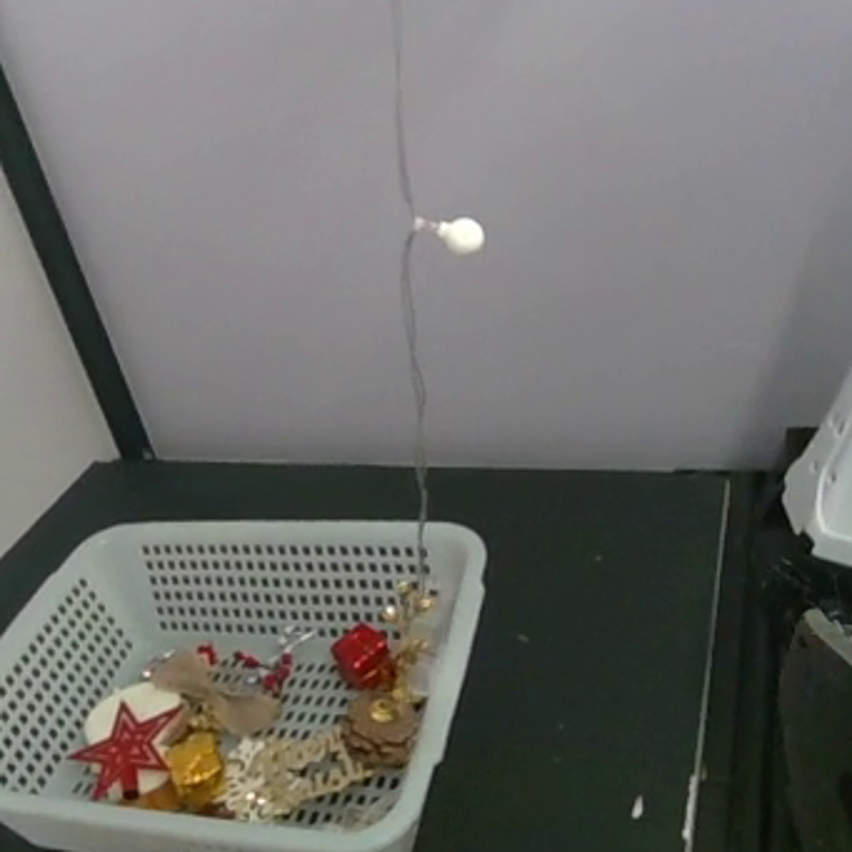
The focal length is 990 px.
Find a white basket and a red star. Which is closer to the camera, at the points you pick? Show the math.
White basket: at (146, 590), depth ≈ 81.9 cm
Red star: at (128, 753), depth ≈ 69.7 cm
Comparison: 69.7 < 81.9
Closer: red star
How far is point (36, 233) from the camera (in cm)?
107.1
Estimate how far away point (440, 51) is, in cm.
83.2
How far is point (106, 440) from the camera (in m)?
1.176
